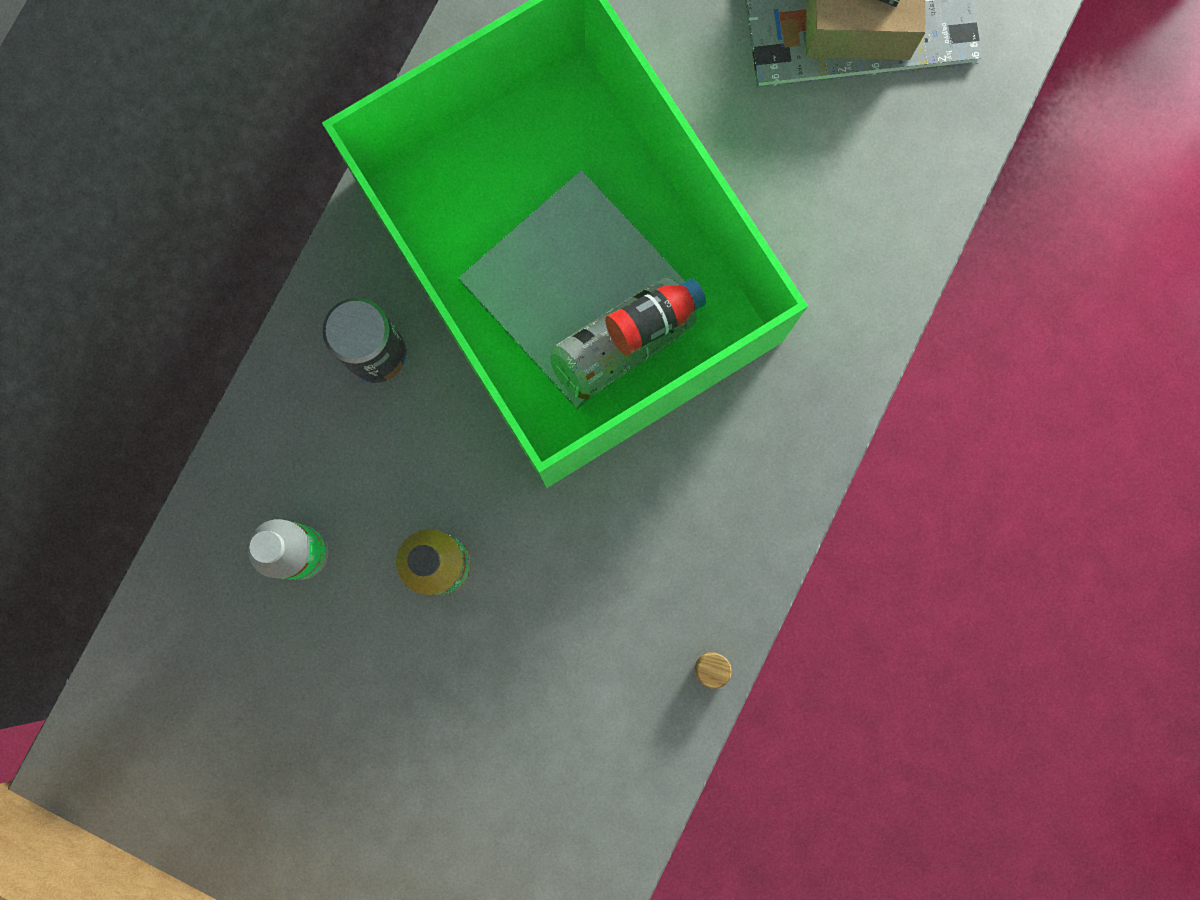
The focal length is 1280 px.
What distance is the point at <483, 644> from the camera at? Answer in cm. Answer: 134 cm.
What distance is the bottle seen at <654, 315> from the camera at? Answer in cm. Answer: 124 cm.
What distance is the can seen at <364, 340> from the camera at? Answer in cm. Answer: 126 cm.
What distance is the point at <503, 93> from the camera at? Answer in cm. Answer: 140 cm.
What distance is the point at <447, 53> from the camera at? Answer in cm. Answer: 124 cm.
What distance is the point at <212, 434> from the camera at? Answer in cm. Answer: 137 cm.
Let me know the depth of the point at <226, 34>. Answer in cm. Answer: 127 cm.
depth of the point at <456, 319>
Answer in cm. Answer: 138 cm.
